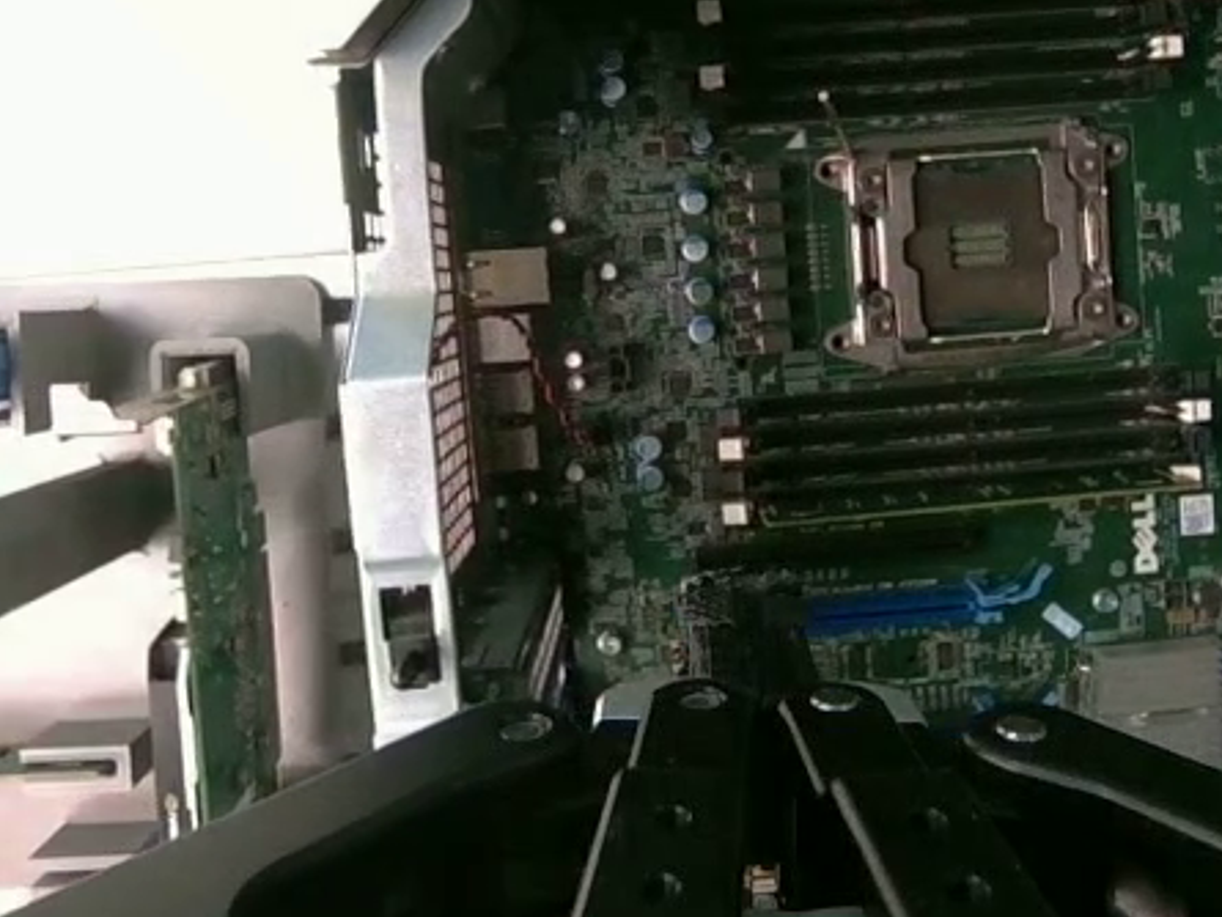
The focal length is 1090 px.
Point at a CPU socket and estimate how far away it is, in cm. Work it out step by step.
Location: (981, 259)
Opposite edges: (851, 256), (1108, 236)
Span in the image = sqrt((1108 - 851)**2 + (256 - 236)**2) = 258 px
Actual span ~ 8.4 cm
Depth = focal length * actual span / span in the image = 1090 * 8.4 / 258 = 35.5 cm
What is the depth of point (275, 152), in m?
0.368
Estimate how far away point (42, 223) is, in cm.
36.9
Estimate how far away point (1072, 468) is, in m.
0.351
